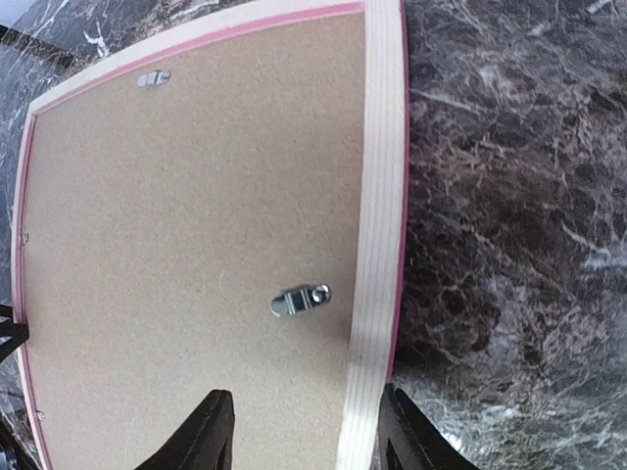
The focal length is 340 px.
**How much does the wrist need to advance for the fingertips to be even with the small metal clip at (299,299)?**
About 43mm, forward only.

**How far left or right should I steer the arm to line up with the small metal clip at (299,299)?**
3mm left, more or less.

**In the gripper frame, how far must I translate up or down so I'm aligned with the small metal clip at (299,299)?**
I'd say 10mm up.

